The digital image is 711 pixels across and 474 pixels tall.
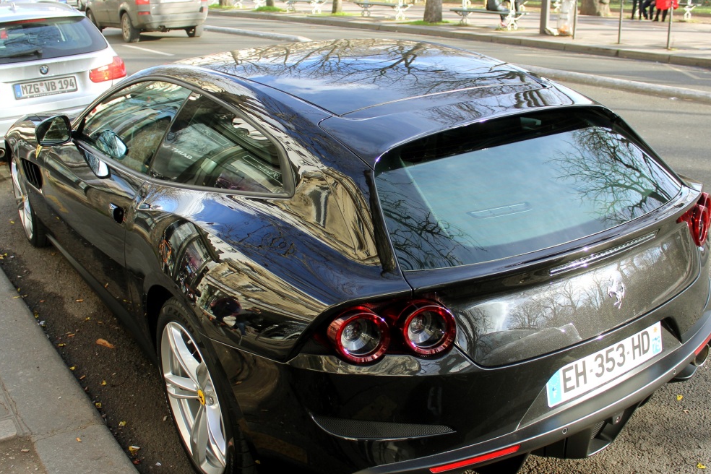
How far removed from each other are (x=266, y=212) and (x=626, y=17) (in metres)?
28.1

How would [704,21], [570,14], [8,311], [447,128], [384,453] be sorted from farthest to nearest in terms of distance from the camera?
[704,21]
[570,14]
[8,311]
[447,128]
[384,453]

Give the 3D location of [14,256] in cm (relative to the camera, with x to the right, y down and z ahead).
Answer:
(-251, 15, 551)

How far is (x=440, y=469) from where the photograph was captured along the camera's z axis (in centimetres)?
221

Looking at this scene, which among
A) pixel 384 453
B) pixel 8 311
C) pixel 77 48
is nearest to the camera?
pixel 384 453

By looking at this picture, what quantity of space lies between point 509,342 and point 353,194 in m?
0.67

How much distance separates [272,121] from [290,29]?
70.4 ft

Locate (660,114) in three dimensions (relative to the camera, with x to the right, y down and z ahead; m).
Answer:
(4.00, -1.61, 9.77)

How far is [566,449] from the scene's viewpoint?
249cm

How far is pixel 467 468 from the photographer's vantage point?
2.23 metres

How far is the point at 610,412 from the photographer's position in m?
2.43

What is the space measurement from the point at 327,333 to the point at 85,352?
7.90 feet

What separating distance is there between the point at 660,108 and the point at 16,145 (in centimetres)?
829

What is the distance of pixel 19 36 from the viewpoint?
24.6 feet

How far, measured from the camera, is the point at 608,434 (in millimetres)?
2605

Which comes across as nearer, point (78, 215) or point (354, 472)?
point (354, 472)

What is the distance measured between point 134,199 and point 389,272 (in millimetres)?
1614

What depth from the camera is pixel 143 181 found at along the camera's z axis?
340cm

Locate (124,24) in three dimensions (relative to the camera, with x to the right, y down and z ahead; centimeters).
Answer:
(-659, -607, 2139)

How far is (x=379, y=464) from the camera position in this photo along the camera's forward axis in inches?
86.5

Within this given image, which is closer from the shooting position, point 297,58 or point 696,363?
point 696,363

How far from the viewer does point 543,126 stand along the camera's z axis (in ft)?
9.30

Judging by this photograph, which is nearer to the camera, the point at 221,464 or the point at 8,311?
the point at 221,464
